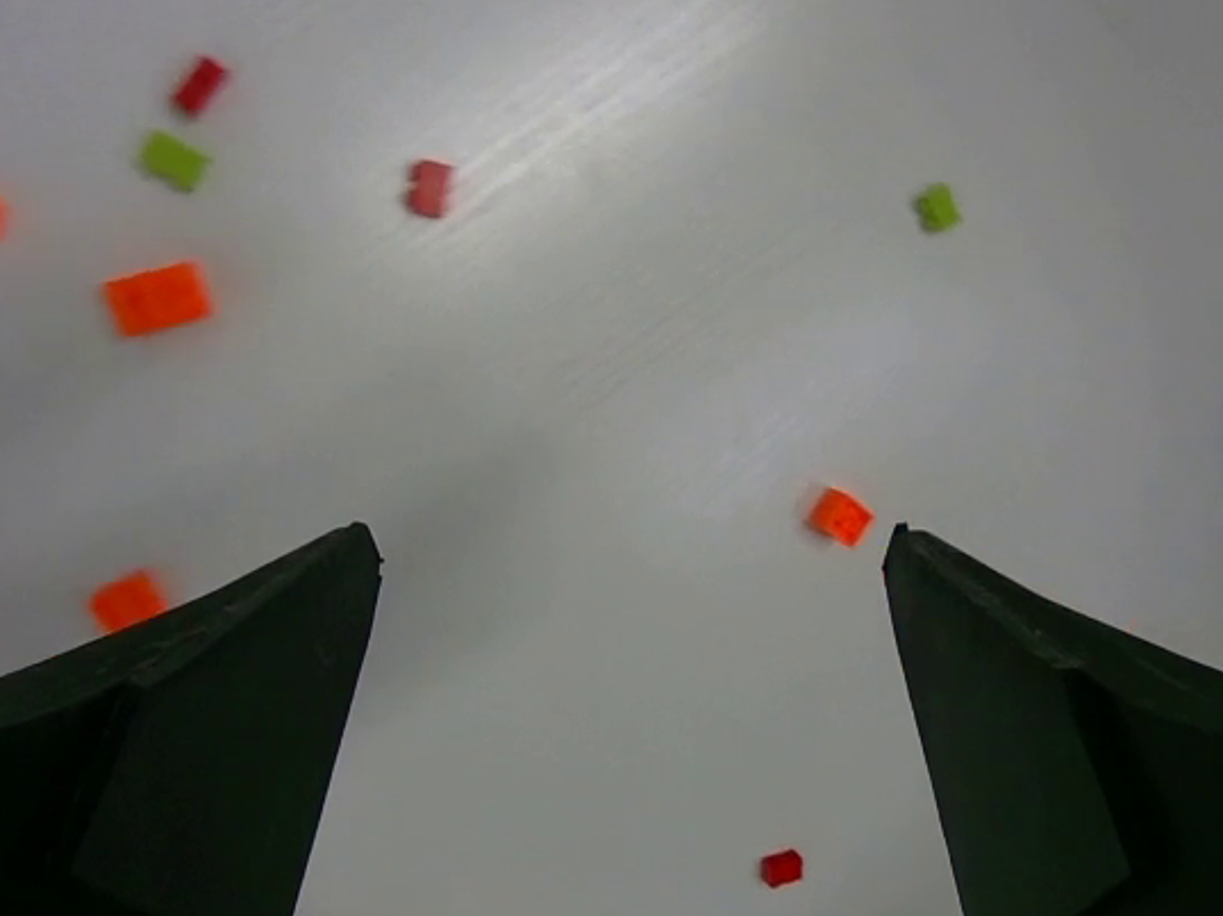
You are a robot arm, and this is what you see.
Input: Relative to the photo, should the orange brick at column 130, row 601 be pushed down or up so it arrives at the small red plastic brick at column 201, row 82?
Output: Up.
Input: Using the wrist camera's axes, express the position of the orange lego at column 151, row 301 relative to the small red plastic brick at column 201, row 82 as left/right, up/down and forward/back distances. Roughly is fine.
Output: Left: 2 cm; down: 6 cm; forward: 0 cm.
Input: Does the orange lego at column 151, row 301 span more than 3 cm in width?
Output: No.
